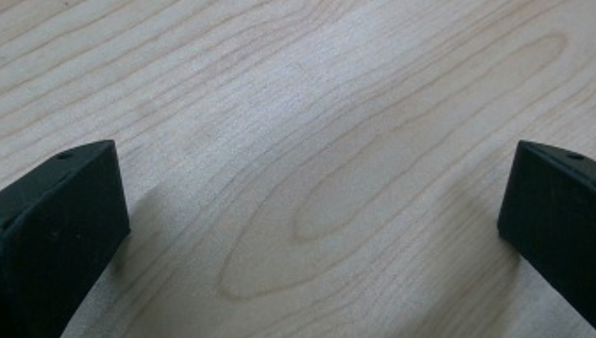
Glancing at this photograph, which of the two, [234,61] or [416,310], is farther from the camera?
[234,61]

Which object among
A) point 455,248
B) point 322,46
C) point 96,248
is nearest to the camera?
point 96,248

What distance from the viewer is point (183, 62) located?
0.111m

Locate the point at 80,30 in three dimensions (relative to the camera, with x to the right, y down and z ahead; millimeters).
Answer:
(-66, -42, 113)

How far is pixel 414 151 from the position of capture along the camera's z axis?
4.08 inches

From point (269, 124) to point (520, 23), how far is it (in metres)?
0.086

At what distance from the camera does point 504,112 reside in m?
0.109

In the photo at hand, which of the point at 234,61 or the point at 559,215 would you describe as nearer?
the point at 559,215

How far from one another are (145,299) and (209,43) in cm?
7.3

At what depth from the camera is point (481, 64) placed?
11.5cm

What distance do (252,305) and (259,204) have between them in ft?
0.079

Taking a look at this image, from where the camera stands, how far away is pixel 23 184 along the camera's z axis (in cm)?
6.1

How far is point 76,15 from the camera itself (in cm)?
11.6

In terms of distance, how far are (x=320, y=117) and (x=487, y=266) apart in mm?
56

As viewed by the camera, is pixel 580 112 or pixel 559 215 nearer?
pixel 559 215

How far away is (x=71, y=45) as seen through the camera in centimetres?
11.1

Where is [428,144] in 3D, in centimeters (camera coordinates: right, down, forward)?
(3.5, -0.7, 10.5)

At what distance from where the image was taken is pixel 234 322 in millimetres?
86

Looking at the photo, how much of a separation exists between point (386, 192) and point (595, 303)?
0.047 metres

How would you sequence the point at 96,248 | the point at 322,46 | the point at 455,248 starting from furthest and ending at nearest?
the point at 322,46 > the point at 455,248 > the point at 96,248

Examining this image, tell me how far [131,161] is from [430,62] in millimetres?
89

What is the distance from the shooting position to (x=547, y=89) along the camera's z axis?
4.44 inches

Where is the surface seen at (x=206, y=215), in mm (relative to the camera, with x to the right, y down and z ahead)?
(-23, 11, 95)
